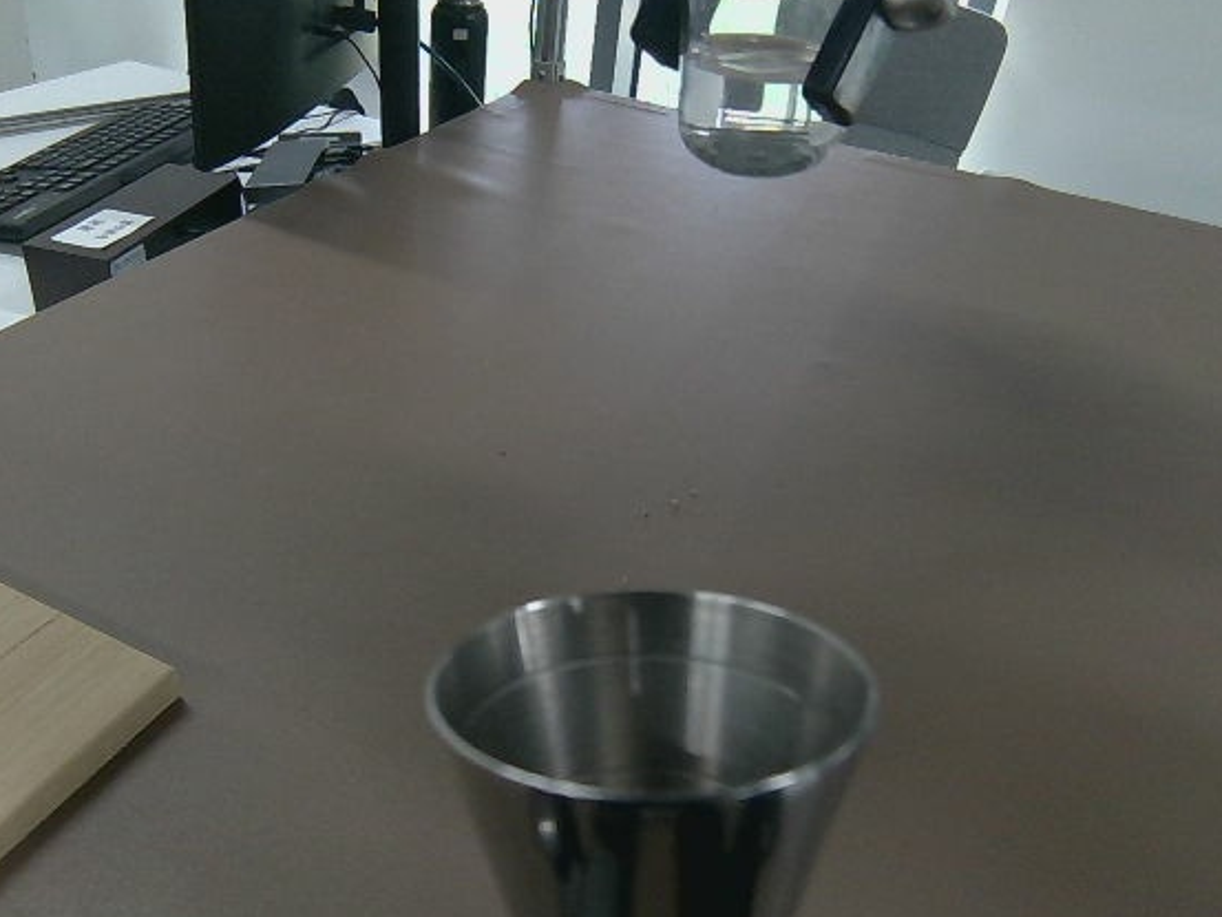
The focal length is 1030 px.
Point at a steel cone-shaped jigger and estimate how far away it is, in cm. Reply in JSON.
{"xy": [659, 745], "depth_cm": 12.9}
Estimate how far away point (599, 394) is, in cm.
67.0
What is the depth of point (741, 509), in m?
0.581
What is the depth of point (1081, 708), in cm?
47.6
